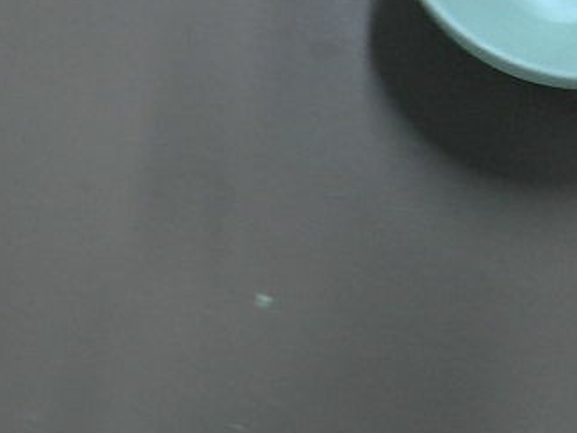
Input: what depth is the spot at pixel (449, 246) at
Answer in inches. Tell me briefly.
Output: About 12.2 inches from the camera.
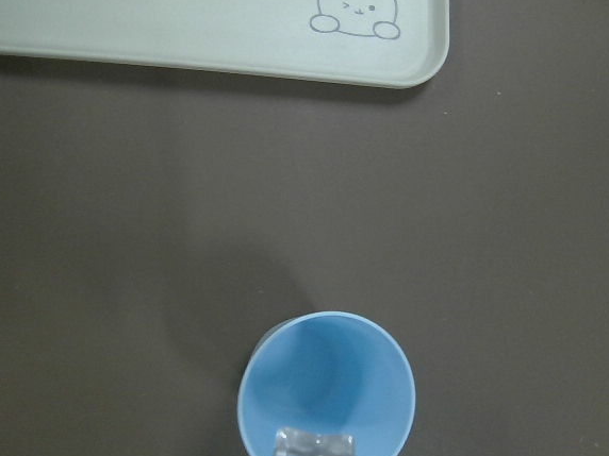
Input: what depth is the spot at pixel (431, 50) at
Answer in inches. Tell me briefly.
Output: About 12.7 inches from the camera.
